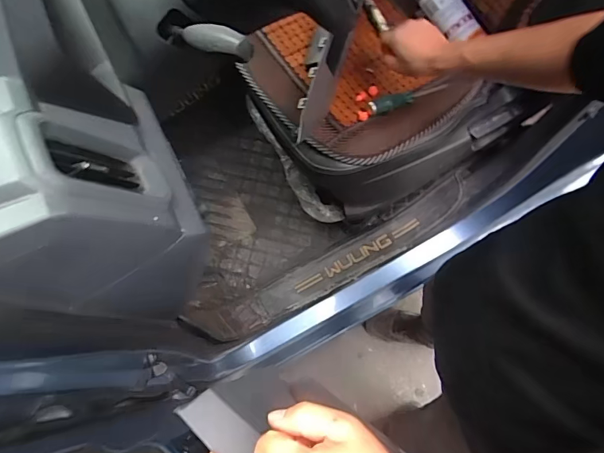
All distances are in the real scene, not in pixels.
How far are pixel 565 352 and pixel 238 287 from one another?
0.779 m

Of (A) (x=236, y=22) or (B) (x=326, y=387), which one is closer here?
(A) (x=236, y=22)

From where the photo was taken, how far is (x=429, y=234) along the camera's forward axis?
3.131ft

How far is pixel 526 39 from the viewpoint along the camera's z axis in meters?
0.517

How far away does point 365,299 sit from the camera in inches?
38.74

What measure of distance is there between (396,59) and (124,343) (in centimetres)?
55.9

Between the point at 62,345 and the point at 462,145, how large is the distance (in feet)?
2.471

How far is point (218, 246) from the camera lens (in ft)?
3.372

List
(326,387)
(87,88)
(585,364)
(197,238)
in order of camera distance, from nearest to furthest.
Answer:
(585,364) → (87,88) → (197,238) → (326,387)

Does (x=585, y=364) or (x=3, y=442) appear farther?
(x=585, y=364)

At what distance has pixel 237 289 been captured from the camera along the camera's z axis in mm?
995

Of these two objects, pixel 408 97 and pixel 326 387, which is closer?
pixel 408 97

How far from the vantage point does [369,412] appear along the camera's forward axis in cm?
126.2

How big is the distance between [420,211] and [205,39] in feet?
2.237

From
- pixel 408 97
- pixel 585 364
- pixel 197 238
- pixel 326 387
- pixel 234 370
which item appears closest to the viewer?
pixel 585 364

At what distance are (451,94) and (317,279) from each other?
0.466 meters

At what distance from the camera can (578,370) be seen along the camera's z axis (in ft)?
0.949

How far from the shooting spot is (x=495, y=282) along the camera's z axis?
1.293ft

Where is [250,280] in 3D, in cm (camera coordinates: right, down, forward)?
(-12.6, 13.1, 100.3)

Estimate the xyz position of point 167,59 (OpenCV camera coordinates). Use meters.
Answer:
(-0.158, -0.195, 0.481)

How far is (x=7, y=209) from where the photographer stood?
0.274 metres

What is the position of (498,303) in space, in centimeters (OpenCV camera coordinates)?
(18.0, 7.0, 37.8)

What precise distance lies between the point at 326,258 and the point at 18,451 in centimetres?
73.8
